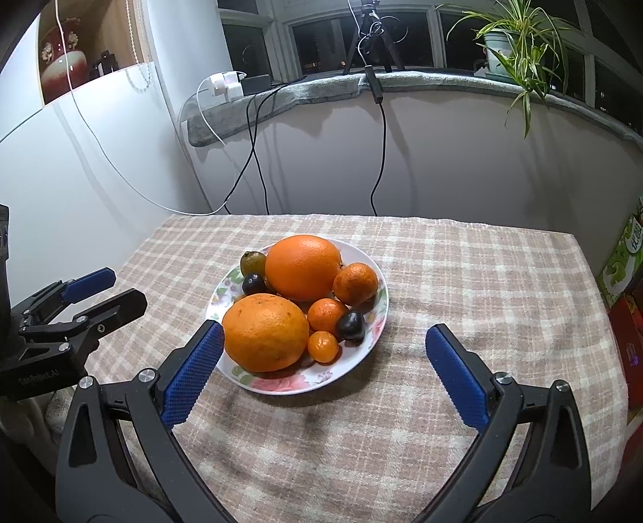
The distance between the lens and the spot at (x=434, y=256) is 10.8 inches.
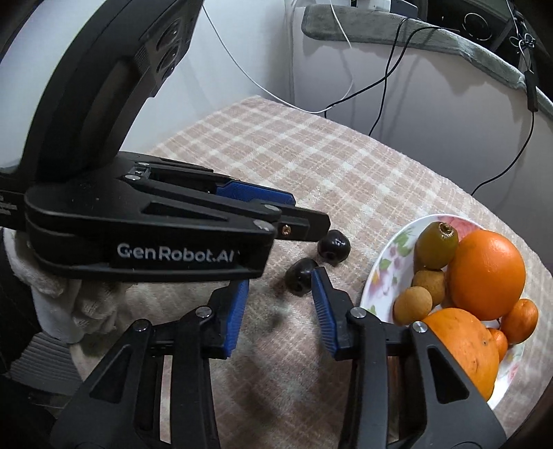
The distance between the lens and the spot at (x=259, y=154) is 9.7 inches.
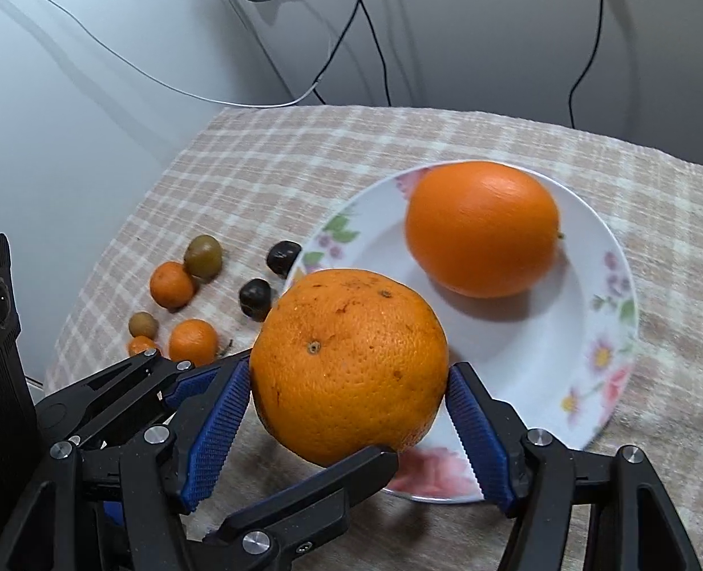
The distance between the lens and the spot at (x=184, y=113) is 16.6 inches.
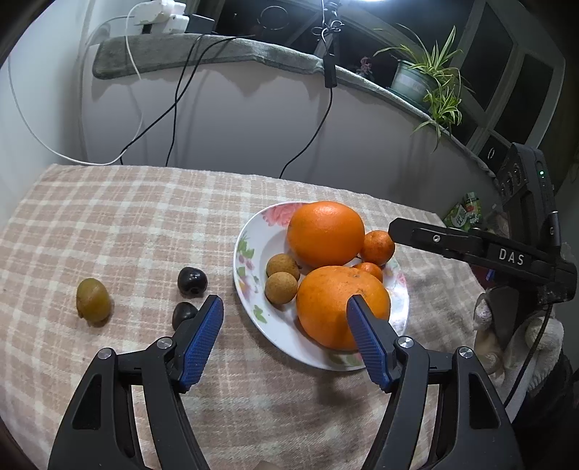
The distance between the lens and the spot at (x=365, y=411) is 5.4 inches.
